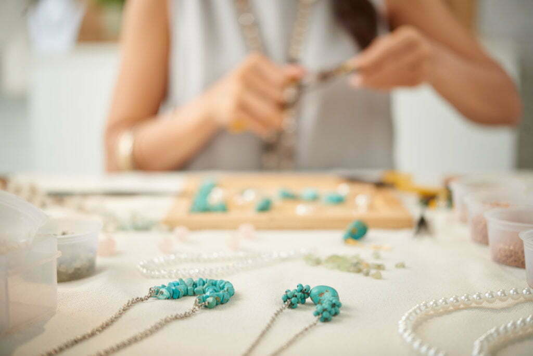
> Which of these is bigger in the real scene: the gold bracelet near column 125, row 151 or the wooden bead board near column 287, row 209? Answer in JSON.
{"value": "wooden bead board"}
